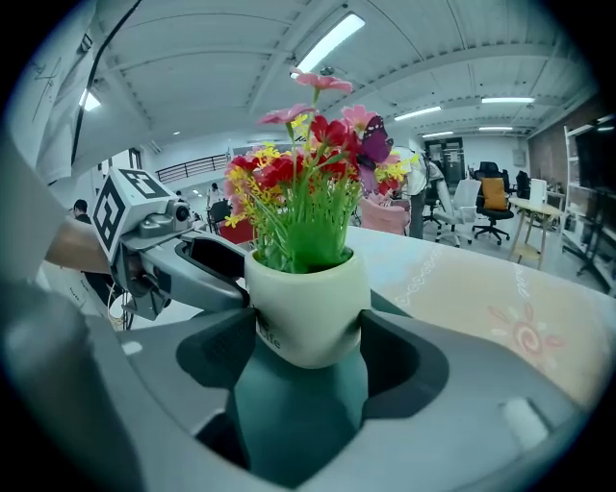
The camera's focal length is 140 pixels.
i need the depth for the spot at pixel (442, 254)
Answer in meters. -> 0.198
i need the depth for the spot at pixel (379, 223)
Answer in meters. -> 1.442
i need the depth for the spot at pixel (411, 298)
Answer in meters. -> 0.138
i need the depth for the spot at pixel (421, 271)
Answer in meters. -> 0.175
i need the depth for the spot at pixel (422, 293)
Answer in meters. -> 0.140
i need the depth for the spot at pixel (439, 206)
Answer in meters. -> 1.564
